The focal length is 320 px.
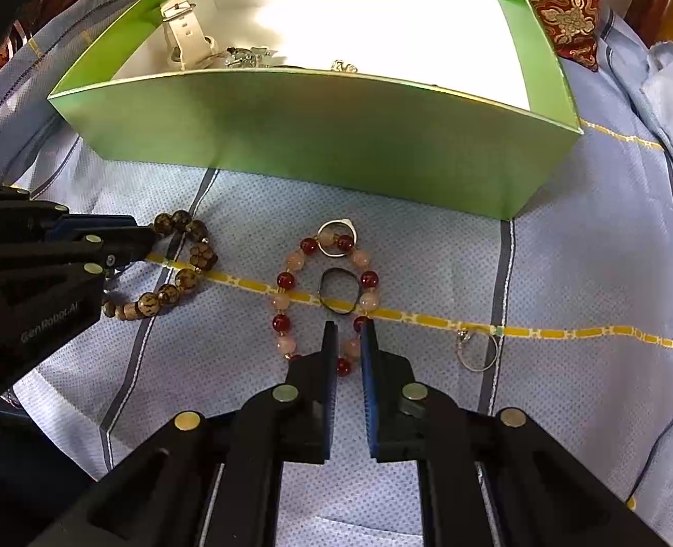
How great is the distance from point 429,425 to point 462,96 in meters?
0.095

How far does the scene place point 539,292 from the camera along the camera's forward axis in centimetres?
13.2

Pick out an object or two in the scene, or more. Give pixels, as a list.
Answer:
- silver ring [335,235]
- small black ring [337,293]

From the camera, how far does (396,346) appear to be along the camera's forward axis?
0.432 feet

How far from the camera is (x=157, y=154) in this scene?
0.158m

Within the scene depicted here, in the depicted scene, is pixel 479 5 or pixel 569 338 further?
pixel 479 5

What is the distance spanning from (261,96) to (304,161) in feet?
0.137

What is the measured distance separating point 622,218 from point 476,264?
11.5 centimetres

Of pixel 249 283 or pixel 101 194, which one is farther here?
pixel 101 194

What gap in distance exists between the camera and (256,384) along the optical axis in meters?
0.129

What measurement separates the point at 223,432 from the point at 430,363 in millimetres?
90

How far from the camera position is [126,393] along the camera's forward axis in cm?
12.6

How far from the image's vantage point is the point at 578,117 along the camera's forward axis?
78mm

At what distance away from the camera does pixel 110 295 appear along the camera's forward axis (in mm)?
144

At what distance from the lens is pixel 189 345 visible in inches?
5.34

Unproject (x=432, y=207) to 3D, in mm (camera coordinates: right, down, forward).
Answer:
(48, -33, 150)

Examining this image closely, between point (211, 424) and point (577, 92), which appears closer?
point (211, 424)

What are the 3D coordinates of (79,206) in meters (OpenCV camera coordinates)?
(-0.178, -0.041, 0.163)
